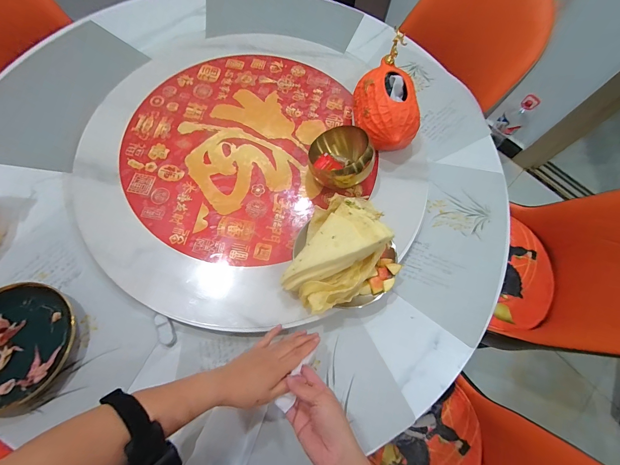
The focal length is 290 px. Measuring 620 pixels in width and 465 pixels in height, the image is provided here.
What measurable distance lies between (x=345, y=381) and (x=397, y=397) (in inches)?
3.75

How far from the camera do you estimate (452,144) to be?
747 mm

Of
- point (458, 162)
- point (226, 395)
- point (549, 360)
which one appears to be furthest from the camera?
point (549, 360)

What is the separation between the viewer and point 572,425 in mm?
1338

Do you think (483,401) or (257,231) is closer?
(257,231)

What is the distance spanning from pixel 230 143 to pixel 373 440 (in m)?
0.653

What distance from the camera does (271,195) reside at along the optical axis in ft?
2.018

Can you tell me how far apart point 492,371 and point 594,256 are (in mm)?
726

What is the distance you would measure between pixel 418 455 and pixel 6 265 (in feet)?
3.333

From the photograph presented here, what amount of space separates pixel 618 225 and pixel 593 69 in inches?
38.87

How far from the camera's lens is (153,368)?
50.5cm

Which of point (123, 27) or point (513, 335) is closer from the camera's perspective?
point (123, 27)

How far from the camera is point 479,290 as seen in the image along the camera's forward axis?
0.608 m

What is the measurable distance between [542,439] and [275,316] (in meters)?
0.620

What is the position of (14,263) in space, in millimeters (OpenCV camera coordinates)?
(-574, 61, 556)

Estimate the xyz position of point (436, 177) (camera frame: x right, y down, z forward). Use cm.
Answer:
(30.8, -13.5, 69.5)

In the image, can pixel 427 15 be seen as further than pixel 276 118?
Yes

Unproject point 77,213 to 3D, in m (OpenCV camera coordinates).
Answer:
(-0.471, -0.039, 0.580)

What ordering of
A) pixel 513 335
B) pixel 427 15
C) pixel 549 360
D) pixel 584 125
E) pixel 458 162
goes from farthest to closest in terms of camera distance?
pixel 584 125
pixel 549 360
pixel 427 15
pixel 513 335
pixel 458 162

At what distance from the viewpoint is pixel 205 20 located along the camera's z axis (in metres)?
0.849

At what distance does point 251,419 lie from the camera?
482mm

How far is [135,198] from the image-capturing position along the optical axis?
1.930ft

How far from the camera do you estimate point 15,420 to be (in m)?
0.458
